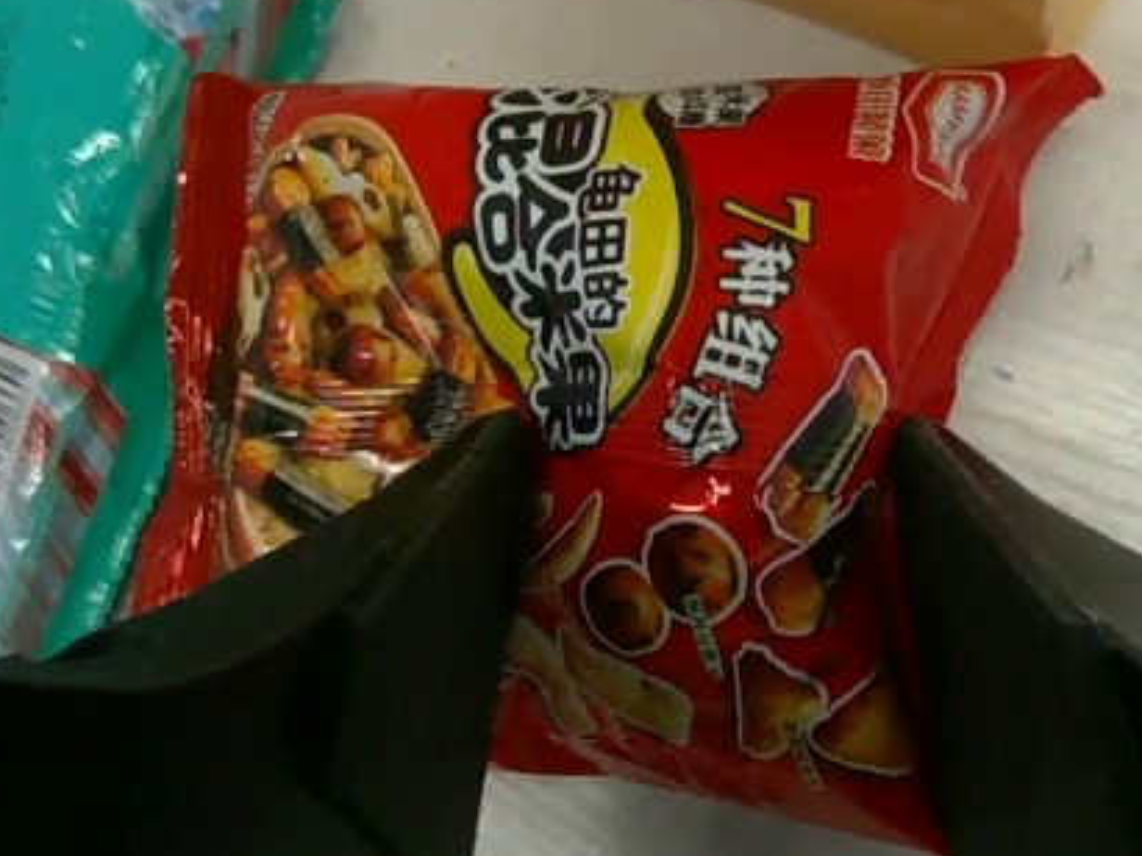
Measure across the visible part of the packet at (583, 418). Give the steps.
Physical size ≈ 8.9 cm
Edge pixels: (519, 767), (644, 95)
Size in pixels = √((644 - 519)² + (767 - 95)²) = 684 px
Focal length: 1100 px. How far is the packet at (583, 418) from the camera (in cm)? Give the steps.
Depth = focal length · physical size / size in pixels = 1100 · 8.9 / 684 = 14.3 cm
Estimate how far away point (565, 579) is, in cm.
13.1
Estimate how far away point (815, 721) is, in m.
0.125
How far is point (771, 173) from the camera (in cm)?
13.2
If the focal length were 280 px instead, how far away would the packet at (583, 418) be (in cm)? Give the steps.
Depth = focal length · physical size / size in pixels = 280 · 8.9 / 684 = 3.6 cm
